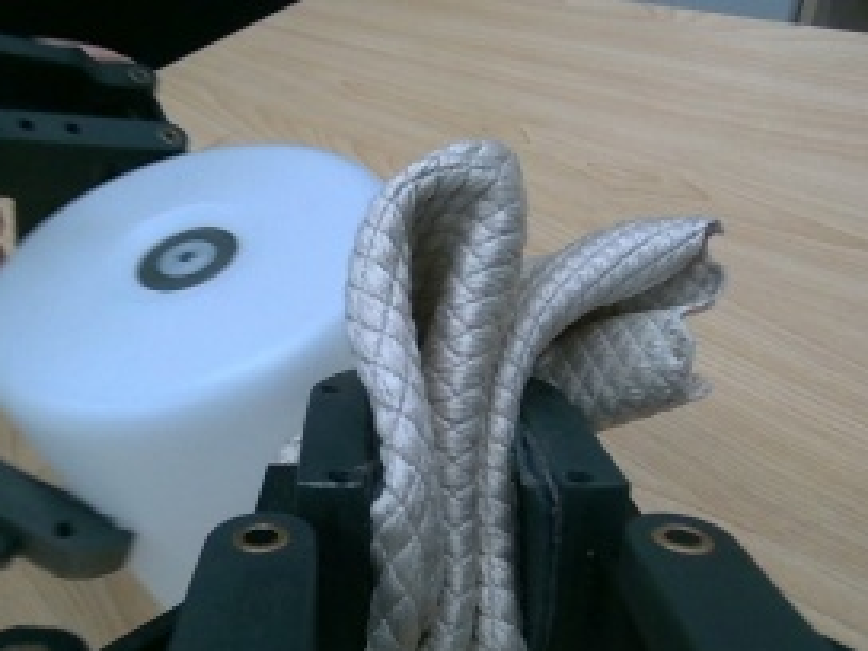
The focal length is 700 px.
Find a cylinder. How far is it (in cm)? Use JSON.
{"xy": [157, 349], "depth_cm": 10.6}
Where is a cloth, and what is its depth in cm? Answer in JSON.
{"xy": [461, 320], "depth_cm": 8.4}
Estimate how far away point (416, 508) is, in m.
0.077
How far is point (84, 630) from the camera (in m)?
0.209
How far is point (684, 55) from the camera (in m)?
0.402
